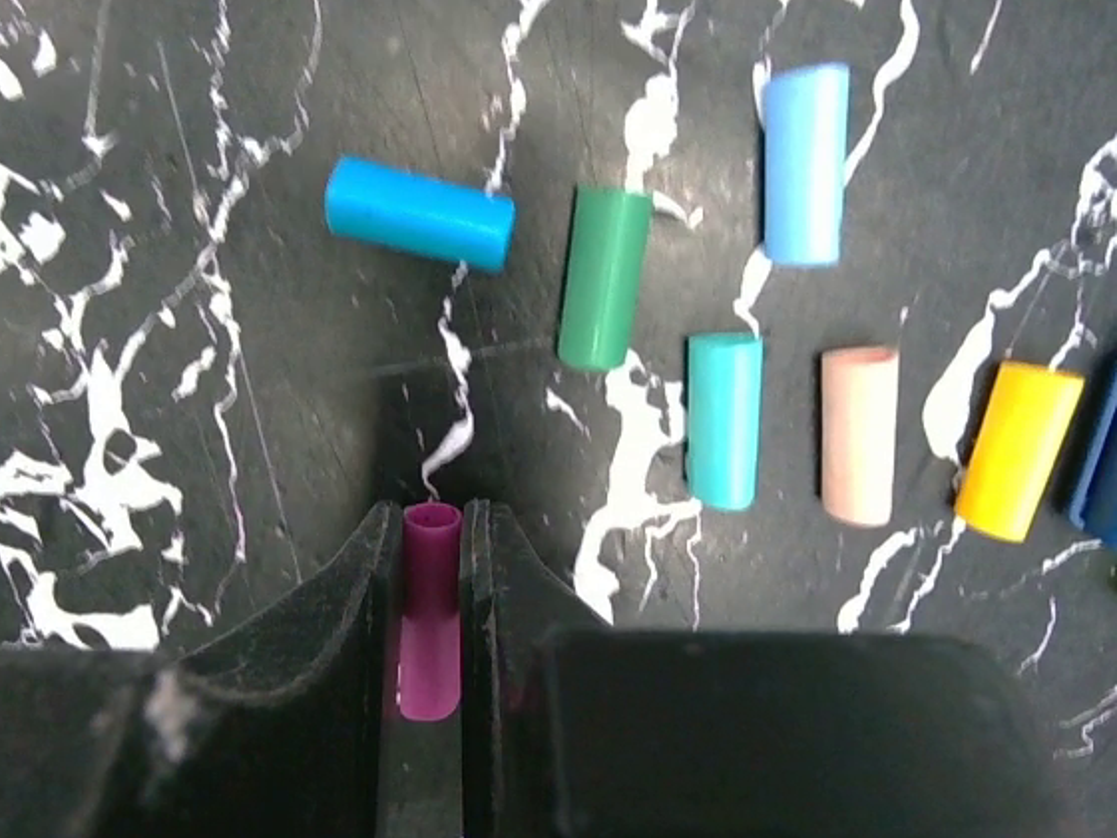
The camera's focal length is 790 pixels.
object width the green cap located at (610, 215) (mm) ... 12
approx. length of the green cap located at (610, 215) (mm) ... 30
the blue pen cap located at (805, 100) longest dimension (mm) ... 30
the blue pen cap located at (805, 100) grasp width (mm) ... 12
